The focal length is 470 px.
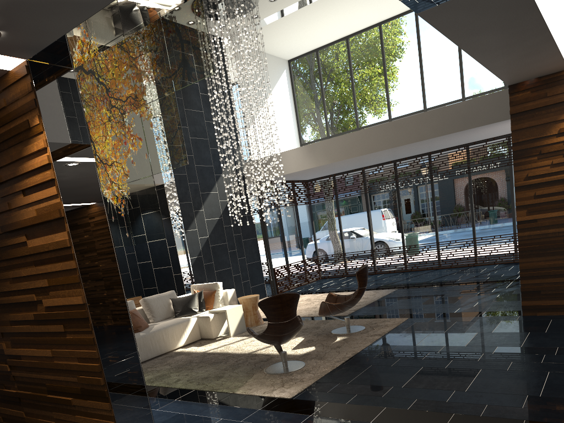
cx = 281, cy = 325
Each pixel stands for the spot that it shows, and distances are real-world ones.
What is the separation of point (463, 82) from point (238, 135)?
529 cm

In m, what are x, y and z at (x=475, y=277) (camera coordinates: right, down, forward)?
(3.94, -0.97, 9.70)

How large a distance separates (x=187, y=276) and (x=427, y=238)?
19.9 ft

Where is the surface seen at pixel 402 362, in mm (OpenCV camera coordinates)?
(1284, 396, 5067)

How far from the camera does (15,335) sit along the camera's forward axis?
149 inches

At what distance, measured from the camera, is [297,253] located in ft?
42.5

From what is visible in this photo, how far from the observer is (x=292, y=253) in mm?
12747

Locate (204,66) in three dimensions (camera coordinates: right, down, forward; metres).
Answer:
(-0.59, -1.96, 3.61)

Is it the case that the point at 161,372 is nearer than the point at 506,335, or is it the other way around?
the point at 506,335

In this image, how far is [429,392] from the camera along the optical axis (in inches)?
163

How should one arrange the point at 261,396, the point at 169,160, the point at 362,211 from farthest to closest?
1. the point at 362,211
2. the point at 261,396
3. the point at 169,160

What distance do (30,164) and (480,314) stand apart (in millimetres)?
5688

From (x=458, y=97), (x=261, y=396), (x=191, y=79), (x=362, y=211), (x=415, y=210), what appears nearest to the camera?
(x=191, y=79)

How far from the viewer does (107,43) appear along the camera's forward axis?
280 cm

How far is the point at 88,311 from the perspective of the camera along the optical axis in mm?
3137

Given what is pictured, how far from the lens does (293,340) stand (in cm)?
681

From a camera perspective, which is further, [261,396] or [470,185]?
[470,185]

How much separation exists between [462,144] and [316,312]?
18.4 feet

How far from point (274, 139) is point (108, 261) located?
9965 mm

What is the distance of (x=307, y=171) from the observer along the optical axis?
11.0 metres

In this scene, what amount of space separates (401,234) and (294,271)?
2902mm

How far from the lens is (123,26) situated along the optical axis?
8.58 ft

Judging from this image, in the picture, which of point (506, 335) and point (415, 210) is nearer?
point (506, 335)
